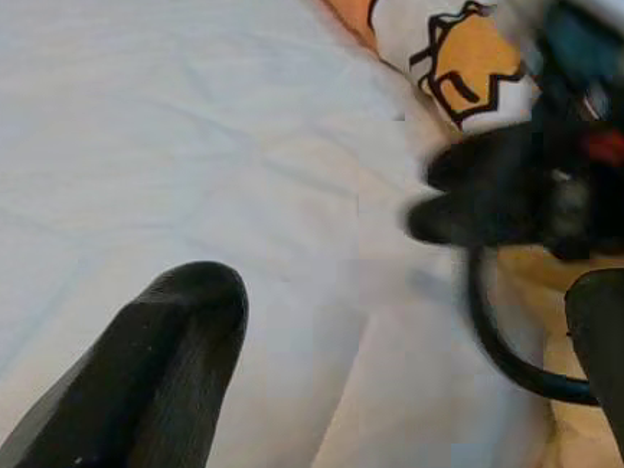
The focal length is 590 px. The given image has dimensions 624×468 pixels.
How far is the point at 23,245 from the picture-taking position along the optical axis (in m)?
0.269

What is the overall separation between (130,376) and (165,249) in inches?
8.19

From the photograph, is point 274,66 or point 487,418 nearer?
point 487,418

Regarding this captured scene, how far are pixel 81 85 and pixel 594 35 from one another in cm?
31.1

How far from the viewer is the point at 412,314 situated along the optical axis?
0.833 ft

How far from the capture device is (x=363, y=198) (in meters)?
0.296

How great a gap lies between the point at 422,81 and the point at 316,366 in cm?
19.8

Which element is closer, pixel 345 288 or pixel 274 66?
pixel 345 288

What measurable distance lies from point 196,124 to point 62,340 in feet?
0.479

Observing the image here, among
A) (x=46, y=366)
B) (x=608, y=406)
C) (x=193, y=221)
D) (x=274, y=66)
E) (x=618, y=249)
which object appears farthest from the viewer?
(x=274, y=66)

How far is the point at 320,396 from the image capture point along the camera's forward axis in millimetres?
232

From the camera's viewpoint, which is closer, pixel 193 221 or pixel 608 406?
pixel 608 406

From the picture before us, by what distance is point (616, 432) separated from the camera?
8.4cm

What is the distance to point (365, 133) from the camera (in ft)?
1.101

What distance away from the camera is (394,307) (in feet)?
0.836

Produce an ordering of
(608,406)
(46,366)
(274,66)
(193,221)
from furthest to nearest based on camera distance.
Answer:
(274,66) → (193,221) → (46,366) → (608,406)

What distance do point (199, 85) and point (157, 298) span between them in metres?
0.299

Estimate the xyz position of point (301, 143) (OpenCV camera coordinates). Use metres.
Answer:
(-0.005, -0.050, 0.326)

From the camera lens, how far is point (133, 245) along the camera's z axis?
0.271 metres

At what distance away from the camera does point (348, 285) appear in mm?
260

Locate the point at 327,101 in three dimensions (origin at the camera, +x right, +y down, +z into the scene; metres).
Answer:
(0.010, -0.080, 0.357)

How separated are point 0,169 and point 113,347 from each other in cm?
27.0

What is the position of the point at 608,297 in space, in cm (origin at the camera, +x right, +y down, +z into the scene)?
(4.7, 1.0, 8.7)
